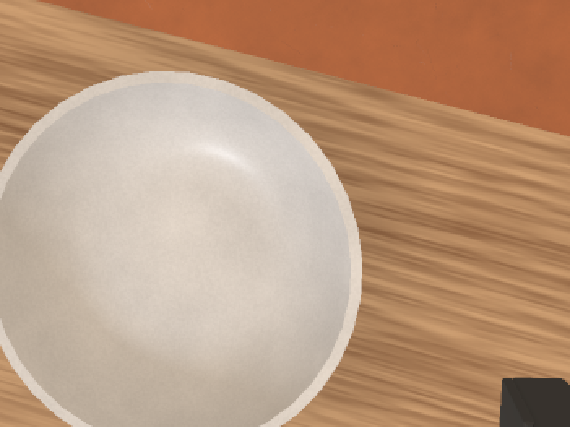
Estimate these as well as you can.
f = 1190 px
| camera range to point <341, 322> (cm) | 31.5 |
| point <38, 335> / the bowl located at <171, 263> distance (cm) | 4.3 |
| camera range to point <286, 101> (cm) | 33.7 |
